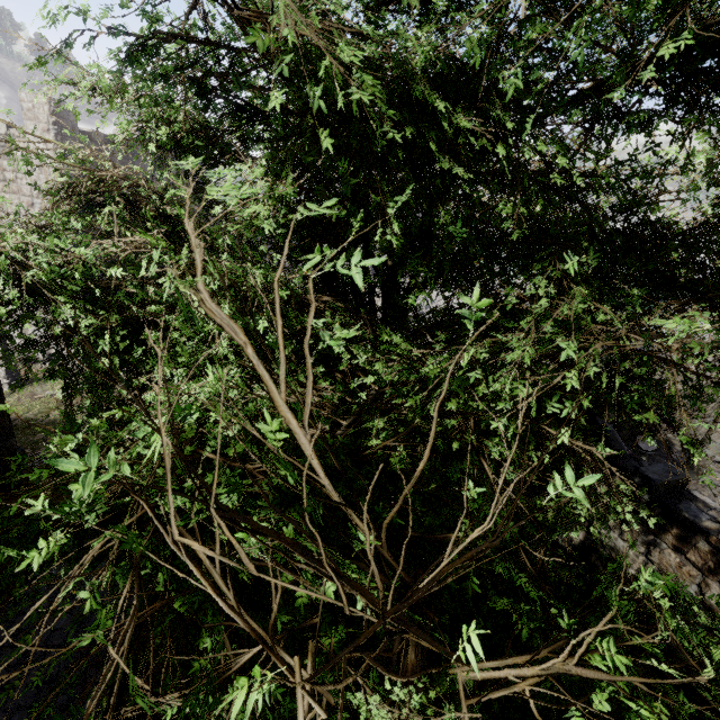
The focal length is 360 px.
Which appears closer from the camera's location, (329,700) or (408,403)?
(329,700)

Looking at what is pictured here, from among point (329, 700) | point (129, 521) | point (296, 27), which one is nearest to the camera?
point (329, 700)

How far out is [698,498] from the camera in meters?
5.23

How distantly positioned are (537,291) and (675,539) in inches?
170

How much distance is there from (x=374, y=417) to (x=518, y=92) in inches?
106

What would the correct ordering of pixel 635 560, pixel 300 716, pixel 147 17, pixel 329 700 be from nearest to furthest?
pixel 300 716, pixel 329 700, pixel 147 17, pixel 635 560

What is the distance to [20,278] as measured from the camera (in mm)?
3248

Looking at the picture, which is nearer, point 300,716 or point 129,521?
point 300,716

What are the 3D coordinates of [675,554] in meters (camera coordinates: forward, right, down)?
(4.96, 4.35, 2.68)

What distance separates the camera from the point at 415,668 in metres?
1.24

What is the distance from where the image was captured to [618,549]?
566cm

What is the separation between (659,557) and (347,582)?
6274 mm

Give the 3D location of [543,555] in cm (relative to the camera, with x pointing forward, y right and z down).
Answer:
(451, 230, 244)

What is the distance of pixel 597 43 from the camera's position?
242 centimetres

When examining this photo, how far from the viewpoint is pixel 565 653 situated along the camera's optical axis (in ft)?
4.01

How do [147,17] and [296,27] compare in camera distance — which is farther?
[147,17]

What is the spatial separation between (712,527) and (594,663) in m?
5.26

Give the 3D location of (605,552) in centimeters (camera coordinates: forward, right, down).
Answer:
(586, 400, 314)

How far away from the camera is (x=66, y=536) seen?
4.72 ft

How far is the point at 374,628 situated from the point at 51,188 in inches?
233

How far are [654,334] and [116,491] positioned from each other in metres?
4.10

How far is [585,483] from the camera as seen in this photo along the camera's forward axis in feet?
3.41

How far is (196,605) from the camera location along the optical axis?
4.32 ft
